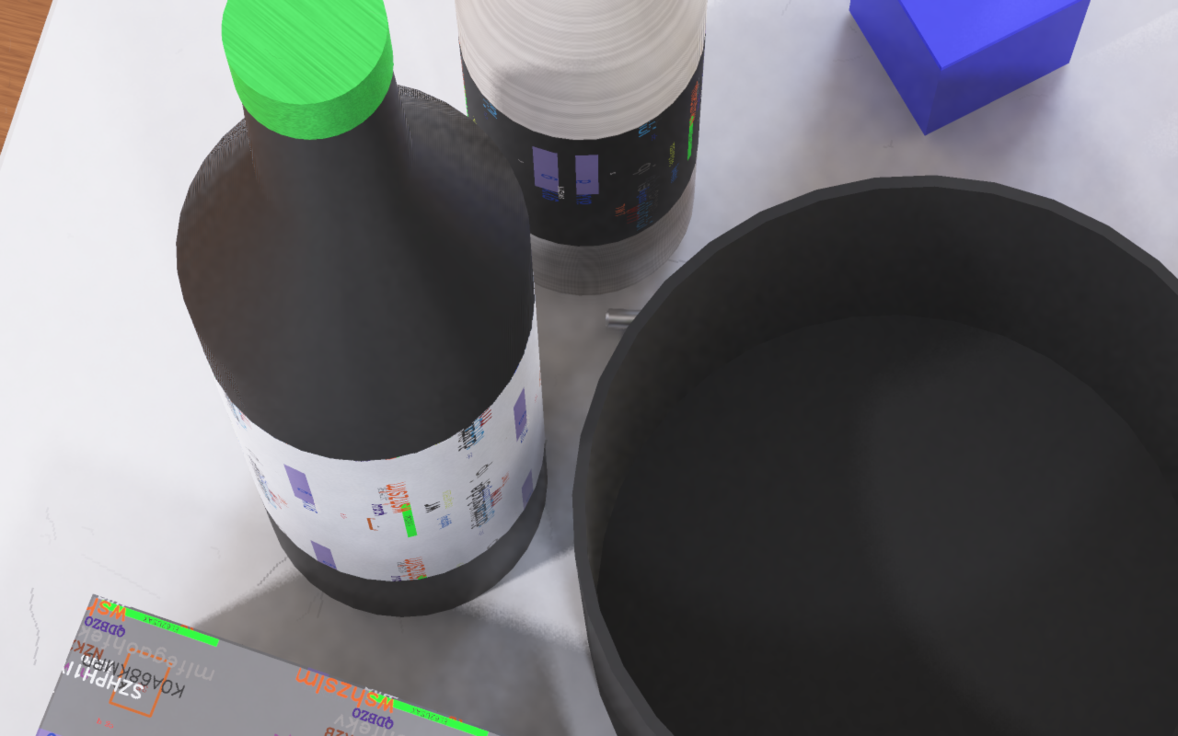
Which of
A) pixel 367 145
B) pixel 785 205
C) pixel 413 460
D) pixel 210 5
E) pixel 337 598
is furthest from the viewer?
pixel 210 5

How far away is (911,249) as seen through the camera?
2.728 feet

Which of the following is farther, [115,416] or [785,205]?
[115,416]

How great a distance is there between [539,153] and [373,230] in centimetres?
15.3

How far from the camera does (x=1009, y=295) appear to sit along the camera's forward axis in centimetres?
84.8

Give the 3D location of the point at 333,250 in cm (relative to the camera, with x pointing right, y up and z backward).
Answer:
(-5.1, 2.3, -64.2)

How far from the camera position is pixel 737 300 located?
83.1cm

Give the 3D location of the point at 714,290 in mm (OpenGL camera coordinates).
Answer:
(32, 20, -812)

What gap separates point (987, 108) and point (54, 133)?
26.0cm

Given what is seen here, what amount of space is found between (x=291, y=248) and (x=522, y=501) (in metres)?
0.186

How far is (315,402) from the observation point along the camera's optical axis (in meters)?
0.678

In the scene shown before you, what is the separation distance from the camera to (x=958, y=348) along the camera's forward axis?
2.869 ft

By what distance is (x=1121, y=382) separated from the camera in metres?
0.851

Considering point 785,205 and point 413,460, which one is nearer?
point 413,460

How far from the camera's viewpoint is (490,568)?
0.840 metres

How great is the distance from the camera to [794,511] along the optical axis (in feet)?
2.825

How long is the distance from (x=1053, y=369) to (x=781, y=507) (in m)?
0.083
